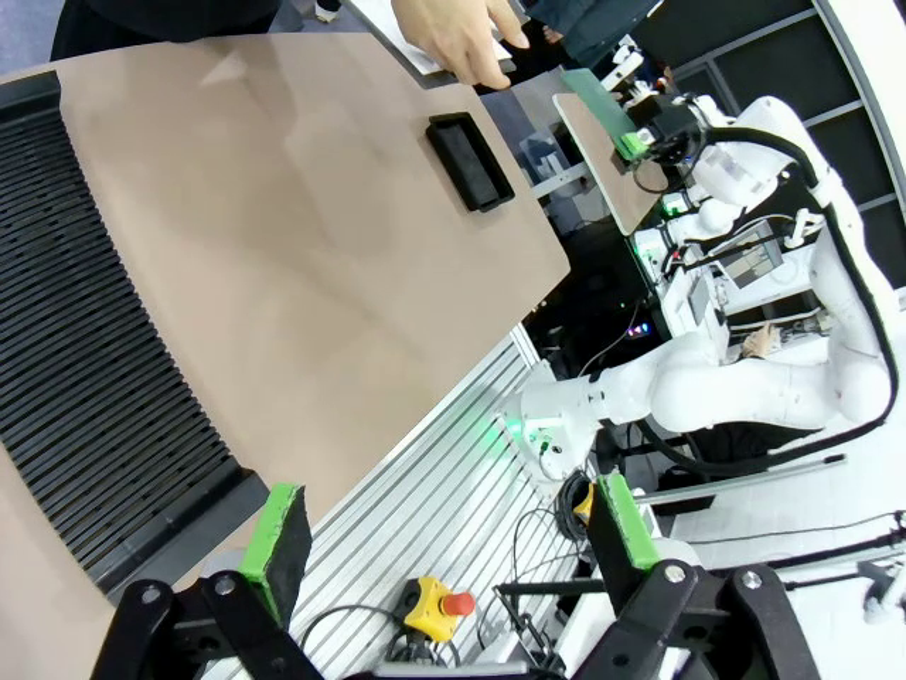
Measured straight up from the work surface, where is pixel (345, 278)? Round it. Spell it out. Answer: zero inches
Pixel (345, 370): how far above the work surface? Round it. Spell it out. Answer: zero inches
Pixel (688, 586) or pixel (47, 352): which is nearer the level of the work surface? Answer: pixel (47, 352)
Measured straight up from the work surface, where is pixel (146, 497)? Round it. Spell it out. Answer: one inch
